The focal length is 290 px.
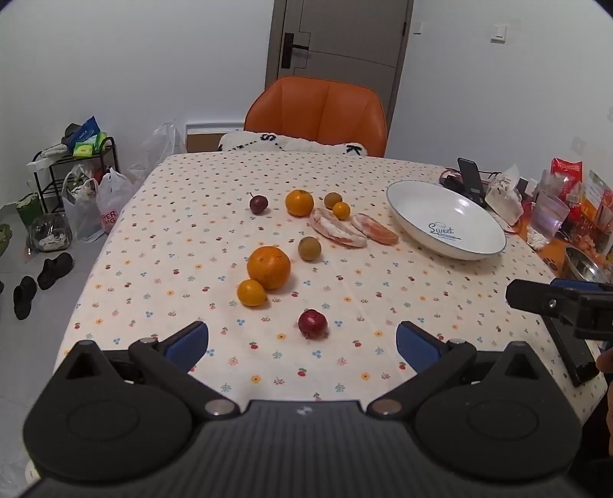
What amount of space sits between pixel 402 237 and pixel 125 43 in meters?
1.900

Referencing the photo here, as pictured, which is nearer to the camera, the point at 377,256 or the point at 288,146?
the point at 377,256

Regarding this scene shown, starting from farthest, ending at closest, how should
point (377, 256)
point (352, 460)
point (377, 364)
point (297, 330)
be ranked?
1. point (377, 256)
2. point (297, 330)
3. point (377, 364)
4. point (352, 460)

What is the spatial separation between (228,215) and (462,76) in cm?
141.0

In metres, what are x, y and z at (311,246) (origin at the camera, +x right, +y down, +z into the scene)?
(0.007, -0.012, 0.319)

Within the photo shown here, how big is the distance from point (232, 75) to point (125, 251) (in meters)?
1.589

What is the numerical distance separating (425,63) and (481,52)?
0.480m

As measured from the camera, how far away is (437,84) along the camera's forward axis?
4.144ft

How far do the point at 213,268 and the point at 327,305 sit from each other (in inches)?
5.02

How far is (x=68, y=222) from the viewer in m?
1.310

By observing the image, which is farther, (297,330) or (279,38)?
(279,38)

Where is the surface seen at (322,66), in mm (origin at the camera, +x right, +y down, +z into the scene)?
(111, -1186, 1493)

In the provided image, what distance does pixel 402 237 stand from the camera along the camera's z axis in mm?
393

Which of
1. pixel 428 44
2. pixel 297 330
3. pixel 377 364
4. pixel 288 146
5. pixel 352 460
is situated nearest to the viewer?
pixel 352 460

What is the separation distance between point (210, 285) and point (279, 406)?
0.774ft

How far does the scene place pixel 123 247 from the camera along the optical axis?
30.4 centimetres

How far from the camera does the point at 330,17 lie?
1.280 metres

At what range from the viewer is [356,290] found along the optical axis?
0.299 meters

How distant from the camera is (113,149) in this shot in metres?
1.477

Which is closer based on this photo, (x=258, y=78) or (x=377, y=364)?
(x=377, y=364)

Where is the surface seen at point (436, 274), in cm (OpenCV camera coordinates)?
(16.8, 2.2, 33.6)

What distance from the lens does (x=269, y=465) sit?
4.2 centimetres

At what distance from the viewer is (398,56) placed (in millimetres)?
1498
